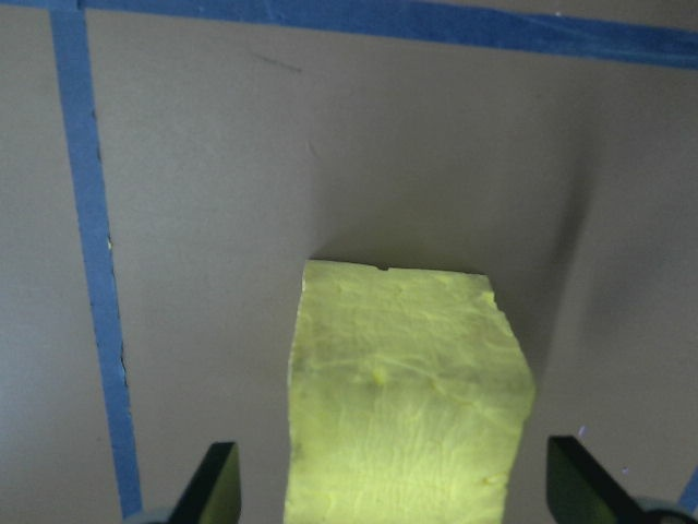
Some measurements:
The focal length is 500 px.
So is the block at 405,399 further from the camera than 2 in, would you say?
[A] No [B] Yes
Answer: B
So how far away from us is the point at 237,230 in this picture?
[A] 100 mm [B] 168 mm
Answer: B
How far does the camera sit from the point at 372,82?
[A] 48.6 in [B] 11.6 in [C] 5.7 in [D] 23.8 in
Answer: C
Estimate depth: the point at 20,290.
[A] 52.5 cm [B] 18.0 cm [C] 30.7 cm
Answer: B
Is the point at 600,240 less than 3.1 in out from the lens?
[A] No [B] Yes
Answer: A
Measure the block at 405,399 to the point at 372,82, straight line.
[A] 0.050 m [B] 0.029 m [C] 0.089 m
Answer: C
